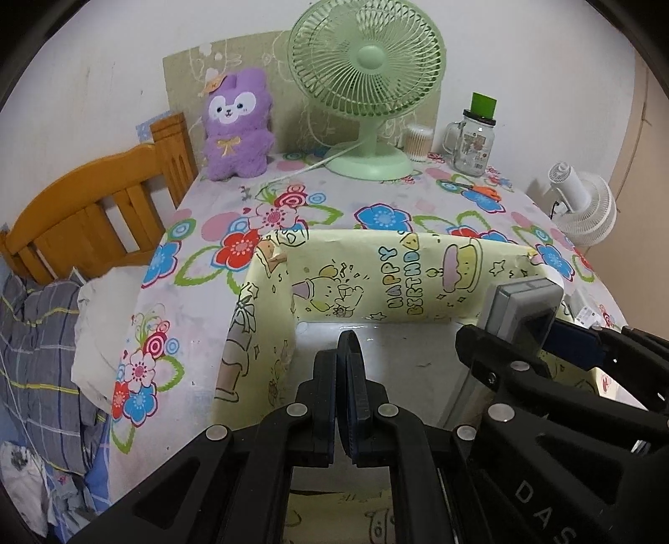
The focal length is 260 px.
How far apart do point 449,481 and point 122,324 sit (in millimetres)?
415

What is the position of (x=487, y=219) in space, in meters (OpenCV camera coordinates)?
(0.240, -0.116, 0.348)

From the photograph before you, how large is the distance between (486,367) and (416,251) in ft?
0.298

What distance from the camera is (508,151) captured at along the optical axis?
0.554 metres

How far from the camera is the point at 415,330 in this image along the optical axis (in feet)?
0.677

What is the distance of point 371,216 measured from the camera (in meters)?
0.332

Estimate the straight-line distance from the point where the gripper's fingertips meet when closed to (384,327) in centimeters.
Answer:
8.6

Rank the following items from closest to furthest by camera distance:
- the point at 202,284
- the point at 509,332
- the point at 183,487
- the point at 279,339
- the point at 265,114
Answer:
the point at 183,487, the point at 509,332, the point at 279,339, the point at 202,284, the point at 265,114

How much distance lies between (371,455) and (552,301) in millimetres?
103

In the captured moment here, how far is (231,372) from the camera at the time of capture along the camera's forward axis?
0.098 m

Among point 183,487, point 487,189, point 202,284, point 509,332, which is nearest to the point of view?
point 183,487

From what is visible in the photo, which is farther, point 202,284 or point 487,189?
point 487,189

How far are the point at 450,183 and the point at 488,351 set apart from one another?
430mm

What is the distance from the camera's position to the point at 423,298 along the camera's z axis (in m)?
0.181

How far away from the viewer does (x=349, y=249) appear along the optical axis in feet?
0.502

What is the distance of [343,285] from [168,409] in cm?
17.8

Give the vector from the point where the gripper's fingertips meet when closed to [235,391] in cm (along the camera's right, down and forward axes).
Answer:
(-4.3, 0.7, -3.3)

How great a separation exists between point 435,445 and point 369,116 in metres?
0.394

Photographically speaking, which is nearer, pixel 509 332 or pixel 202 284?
pixel 509 332

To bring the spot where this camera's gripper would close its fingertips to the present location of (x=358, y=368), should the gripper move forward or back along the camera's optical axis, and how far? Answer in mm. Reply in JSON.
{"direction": "back", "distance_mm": 31}

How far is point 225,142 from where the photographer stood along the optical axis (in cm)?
35.9

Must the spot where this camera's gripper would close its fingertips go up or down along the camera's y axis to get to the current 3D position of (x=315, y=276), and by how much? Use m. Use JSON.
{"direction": "up", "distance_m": 0.045}

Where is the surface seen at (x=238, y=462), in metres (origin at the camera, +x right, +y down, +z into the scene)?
(-0.030, 0.052, 0.062)

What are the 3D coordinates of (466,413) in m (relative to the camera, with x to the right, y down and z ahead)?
(0.069, 0.065, 0.114)

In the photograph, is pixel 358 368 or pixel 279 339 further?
pixel 279 339

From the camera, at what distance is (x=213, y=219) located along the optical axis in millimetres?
329

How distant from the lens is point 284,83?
376 millimetres
